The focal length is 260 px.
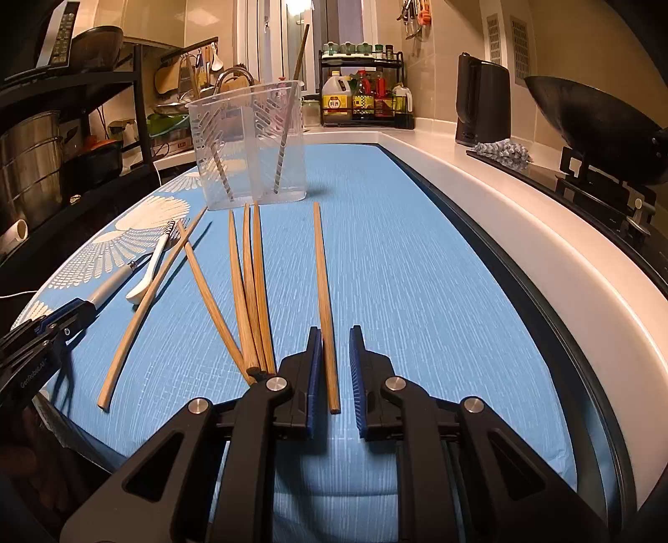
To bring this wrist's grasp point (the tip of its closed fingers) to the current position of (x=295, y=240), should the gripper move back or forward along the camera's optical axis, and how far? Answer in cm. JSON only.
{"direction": "forward", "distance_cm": 9.5}

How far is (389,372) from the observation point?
0.087 metres

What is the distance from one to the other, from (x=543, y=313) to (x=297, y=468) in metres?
0.160

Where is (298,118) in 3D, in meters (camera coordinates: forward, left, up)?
(0.262, 0.041, 0.184)

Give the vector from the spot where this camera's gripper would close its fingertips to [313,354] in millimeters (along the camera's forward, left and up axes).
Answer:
(-30, 9, 4)

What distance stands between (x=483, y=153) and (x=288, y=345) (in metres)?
0.527

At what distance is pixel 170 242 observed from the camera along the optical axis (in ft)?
0.751

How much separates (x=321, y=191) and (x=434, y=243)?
189mm

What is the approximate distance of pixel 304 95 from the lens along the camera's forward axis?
1141 mm

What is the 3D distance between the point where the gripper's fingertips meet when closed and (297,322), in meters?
0.028

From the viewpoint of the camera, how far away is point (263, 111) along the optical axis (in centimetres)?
25.0

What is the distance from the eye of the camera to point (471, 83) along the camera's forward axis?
0.404m

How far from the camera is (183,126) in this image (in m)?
1.004

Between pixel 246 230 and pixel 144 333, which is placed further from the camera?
pixel 246 230

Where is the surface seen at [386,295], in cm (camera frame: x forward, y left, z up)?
(16.1, -3.4, -1.4)

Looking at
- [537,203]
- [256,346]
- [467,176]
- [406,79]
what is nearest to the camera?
[256,346]

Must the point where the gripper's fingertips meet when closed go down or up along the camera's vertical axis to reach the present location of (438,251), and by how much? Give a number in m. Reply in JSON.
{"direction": "up", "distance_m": 0.055}

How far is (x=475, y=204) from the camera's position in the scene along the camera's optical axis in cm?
20.8

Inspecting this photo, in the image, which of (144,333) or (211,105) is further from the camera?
(211,105)

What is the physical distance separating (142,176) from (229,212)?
708 mm

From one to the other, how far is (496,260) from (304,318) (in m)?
0.152

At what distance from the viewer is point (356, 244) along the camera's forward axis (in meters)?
0.216

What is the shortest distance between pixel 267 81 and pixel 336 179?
1.219 m

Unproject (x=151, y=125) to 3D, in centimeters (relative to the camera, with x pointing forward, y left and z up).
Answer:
(88.8, 92.6, 75.4)

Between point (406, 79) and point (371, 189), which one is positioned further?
point (406, 79)

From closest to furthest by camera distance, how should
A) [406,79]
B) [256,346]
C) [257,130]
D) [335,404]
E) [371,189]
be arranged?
[335,404] → [256,346] → [257,130] → [371,189] → [406,79]

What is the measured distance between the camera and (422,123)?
844 millimetres
